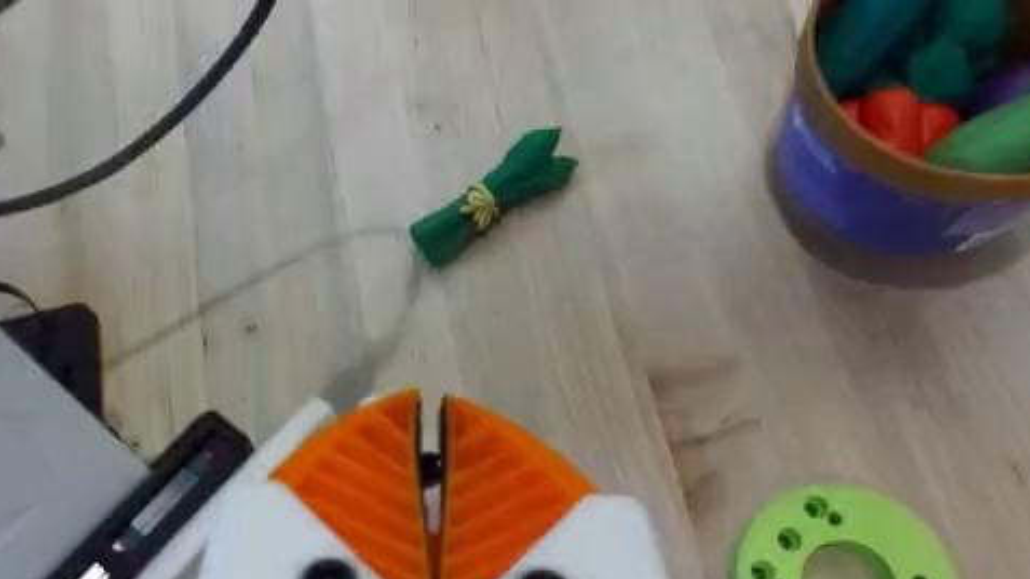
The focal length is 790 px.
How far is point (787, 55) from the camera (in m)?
0.45
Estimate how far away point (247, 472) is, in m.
0.21
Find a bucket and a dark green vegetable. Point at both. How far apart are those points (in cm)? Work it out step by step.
Bucket: pixel (918, 169), depth ≈ 31.3 cm
Dark green vegetable: pixel (495, 193), depth ≈ 42.1 cm
Offset across the image ≈ 15.8 cm
Depth offset = 42.1 − 31.3 = 10.8 cm
Straight-line distance = √(offset across the image² + depth offset²) = √(15.8² + 10.8²) = 19.1 cm
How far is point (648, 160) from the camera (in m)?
0.44
